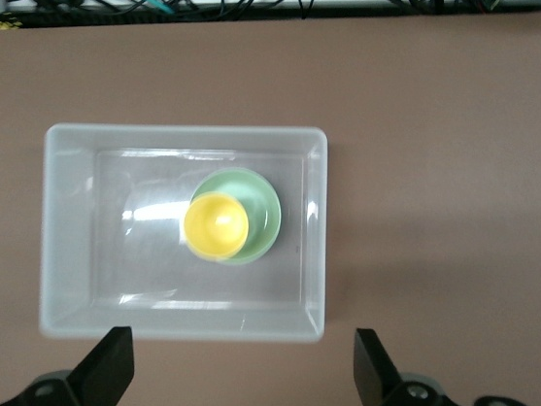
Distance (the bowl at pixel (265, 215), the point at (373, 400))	15 inches
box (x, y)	(315, 224)
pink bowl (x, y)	no pink bowl in view
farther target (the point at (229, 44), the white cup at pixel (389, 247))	white cup not visible
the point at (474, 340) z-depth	21 inches
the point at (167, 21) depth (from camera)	22 inches
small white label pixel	no small white label visible
